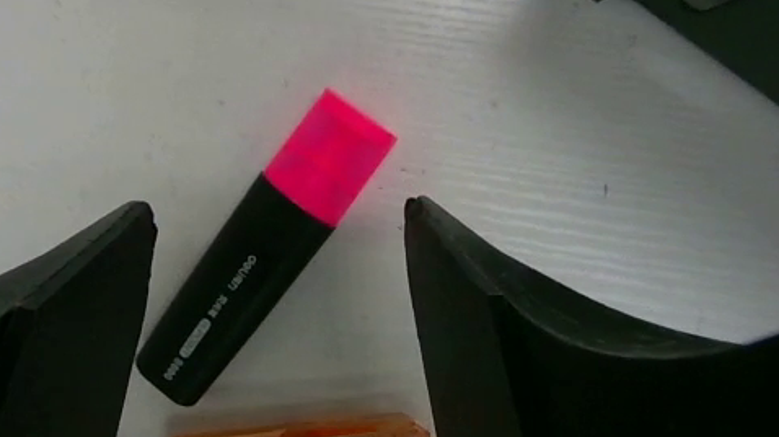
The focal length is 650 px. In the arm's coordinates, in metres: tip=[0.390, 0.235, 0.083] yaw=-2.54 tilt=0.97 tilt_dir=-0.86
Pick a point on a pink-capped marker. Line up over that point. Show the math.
Pink-capped marker: pixel (315, 178)
Spot straight below the gripper: (302, 208)
Gap right in the picture ~ 0.003 m
Gap up in the picture ~ 0.009 m
Picture right, in the arm's axes = (cos(yaw), sin(yaw)) = (cos(-2.54), sin(-2.54)) = (-0.824, -0.566)
Picture up, in the arm's axes = (-sin(yaw), cos(yaw)) = (0.566, -0.824)
Move = gap right * picture right + gap up * picture up = 0.003 * (-0.824, -0.566) + 0.009 * (0.566, -0.824) = (0.003, -0.009) m
Target = tip + move = (0.390, 0.235) + (0.003, -0.009) = (0.393, 0.226) m
Length of the move = sqrt(0.003**2 + (-0.009)**2) = 0.009 m
Lined up to begin with (within 0.02 m)? 0.009 < 0.02, so yes
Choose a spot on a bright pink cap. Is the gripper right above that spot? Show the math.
Bright pink cap: pixel (336, 149)
Spot straight below the gripper: (302, 208)
Gap right in the picture ~ 0.010 m
Gap up in the picture ~ 0.016 m
Picture right, in the arm's axes = (cos(yaw), sin(yaw)) = (cos(-2.54), sin(-2.54)) = (-0.824, -0.566)
Picture up, in the arm's axes = (-sin(yaw), cos(yaw)) = (0.566, -0.824)
Move = gap right * picture right + gap up * picture up = 0.010 * (-0.824, -0.566) + 0.016 * (0.566, -0.824) = (0.001, -0.019) m
Target = tip + move = (0.390, 0.235) + (0.001, -0.019) = (0.391, 0.216) m
Length of the move = sqrt(0.001**2 + (-0.019)**2) = 0.019 m
Lined up (within 0.02 m)? 0.019 < 0.02, so yes
